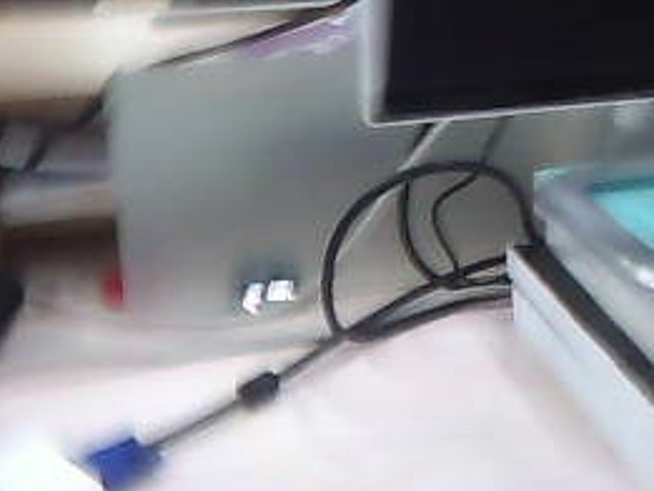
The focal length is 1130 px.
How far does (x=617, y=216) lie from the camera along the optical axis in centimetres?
58.9

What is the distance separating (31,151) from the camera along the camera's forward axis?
27.70 inches

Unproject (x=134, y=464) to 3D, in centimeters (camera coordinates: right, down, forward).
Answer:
(-9.2, 10.4, 55.9)

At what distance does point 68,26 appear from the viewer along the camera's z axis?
80.3 centimetres

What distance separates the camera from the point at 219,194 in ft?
2.222

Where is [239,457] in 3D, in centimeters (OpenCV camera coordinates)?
(-4.4, 10.5, 58.1)

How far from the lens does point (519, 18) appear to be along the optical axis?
494 millimetres

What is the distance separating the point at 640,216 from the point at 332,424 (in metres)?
0.194

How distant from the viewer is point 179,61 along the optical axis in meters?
0.638

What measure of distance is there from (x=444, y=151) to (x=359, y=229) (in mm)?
72

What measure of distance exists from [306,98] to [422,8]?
0.600 feet

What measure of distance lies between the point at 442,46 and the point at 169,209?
24.6 cm

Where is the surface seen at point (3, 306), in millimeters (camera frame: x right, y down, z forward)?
(-185, 35, 666)

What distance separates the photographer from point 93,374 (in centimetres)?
65.3

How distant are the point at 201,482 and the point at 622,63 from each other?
284 mm

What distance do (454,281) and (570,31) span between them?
243mm

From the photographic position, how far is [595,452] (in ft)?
1.888

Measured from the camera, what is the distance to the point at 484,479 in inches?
21.94
